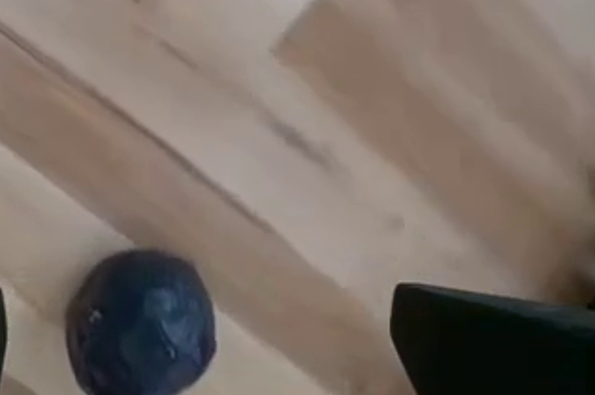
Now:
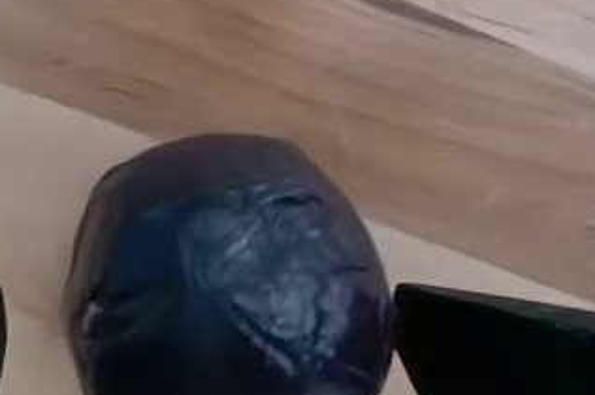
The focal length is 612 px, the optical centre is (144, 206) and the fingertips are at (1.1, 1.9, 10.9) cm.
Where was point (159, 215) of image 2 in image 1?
[136, 284]
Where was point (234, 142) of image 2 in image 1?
[171, 260]
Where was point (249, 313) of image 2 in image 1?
[164, 330]
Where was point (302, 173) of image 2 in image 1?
[195, 280]
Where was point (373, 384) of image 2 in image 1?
[197, 365]
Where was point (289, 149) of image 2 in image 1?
[192, 268]
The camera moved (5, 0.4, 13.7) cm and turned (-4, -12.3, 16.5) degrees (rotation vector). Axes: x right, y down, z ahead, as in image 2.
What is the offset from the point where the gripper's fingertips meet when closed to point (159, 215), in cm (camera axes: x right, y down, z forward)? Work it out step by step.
Match in image 1: (136, 284)
Lens distortion: small
Without the rotation = (136, 284) rotated by (4, 12.3, -16.5) degrees = (284, 223)
Disparity in x = 284 - 159 = 125 px
Pixels from centre = 284 - 144 = 140 px
Depth = (focal length * move right - pixels from centre * move ahead) / disparity = (612 * 5 - 140 * 13.7) / 125 = (3060 - 1918) / 125 = 1142 / 125 = 9.1 cm
Right of the camera = (x - centre x) * depth / focal length = (159 - 144) * 9.1 / 612 = 0.2 cm
Down from the camera = (y - centre y) * depth / focal length = (215 - 206) * 9.1 / 612 = 0.1 cm
Offset = (right, down, depth) - fingertips = (0.2, 0.1, 9.1) - (1.1, 1.9, 10.9) = (-0.9, -1.8, -1.8) cm
Would the fingertips close on that exact spot? no
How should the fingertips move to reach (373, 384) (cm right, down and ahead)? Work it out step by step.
Match in image 1: (197, 365)
Lens distortion: small
Without the rotation = (197, 365) rotated by (4, 12.3, -16.5) degrees = (370, 286)
Disparity in y = 286 - 384 = -98 px
Pixels from centre = 286 - 206 = 80 px
Depth = (focal length * move down - pixels from centre * move ahead) / disparity = (612 * 0.4 - 80 * 13.7) / (-98) = (244.8 - 1096) / (-98) = -851.2 / (-98) = 8.7 cm
Right of the camera = (x - centre x) * depth / focal length = (373 - 144) * 8.7 / 612 = 3.3 cm
Down from the camera = (y - centre y) * depth / focal length = (384 - 206) * 8.7 / 612 = 2.5 cm
Offset = (right, down, depth) - fingertips = (3.3, 2.5, 8.7) - (1.1, 1.9, 10.9) = (2.2, 0.6, -2.2) cm
Would the fingertips close on that exact spot? maybe
